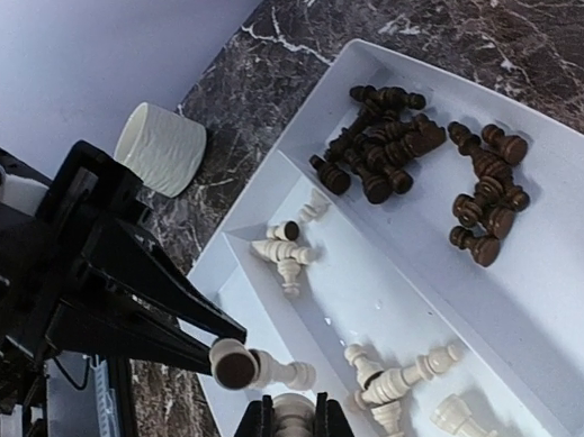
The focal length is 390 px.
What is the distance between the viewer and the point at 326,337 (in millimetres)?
239

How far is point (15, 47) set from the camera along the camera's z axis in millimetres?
453

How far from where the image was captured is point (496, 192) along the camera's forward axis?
17.3cm

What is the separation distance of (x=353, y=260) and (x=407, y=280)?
0.164 ft

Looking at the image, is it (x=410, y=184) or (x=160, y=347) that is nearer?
(x=160, y=347)

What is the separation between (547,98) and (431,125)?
73 millimetres

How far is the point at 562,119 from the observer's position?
0.561 feet

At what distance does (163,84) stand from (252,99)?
0.883 ft

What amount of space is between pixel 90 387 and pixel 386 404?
1.701ft

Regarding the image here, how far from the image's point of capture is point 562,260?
15.2cm

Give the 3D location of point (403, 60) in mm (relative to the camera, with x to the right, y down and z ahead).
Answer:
(71, -101, 224)

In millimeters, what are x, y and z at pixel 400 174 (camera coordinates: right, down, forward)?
(64, -26, 223)

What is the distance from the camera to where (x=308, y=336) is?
0.245m

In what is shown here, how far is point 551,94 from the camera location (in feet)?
0.585

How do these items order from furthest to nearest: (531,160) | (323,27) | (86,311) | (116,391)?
(116,391) > (323,27) > (531,160) > (86,311)

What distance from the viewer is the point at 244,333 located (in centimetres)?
16.1

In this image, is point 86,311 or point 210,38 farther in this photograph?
point 210,38

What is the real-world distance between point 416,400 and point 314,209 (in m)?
0.148

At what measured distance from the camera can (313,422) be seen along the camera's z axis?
80 mm

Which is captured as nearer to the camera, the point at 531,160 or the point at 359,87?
the point at 531,160

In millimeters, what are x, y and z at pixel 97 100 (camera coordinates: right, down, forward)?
(-330, -200, 577)

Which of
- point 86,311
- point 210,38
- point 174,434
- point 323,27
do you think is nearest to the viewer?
point 86,311

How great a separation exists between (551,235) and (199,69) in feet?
1.897
